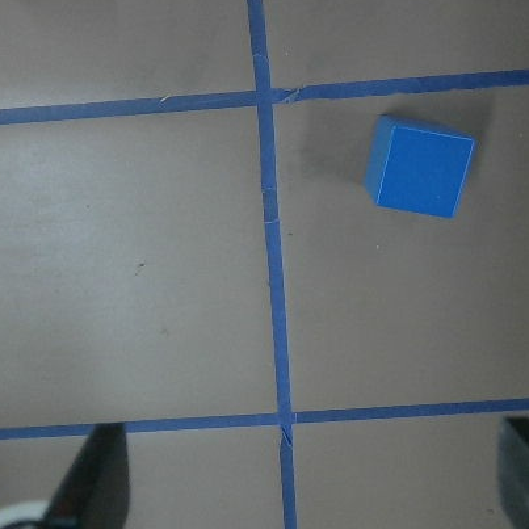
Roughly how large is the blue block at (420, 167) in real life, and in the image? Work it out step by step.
Actual span: about 5.7 cm
Endpoints: (371, 157), (464, 177)
Apparent span = sqrt((464 - 371)^2 + (177 - 157)^2) = 95 px
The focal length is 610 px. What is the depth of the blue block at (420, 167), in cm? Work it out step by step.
Depth = focal length * actual span / apparent span = 610 * 5.7 / 95 = 36.6 cm
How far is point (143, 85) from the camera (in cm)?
39.2
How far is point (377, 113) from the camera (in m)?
0.395
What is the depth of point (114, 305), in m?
0.434
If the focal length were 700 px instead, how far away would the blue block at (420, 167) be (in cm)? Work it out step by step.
Depth = focal length * actual span / apparent span = 700 * 5.7 / 95 = 42.0 cm
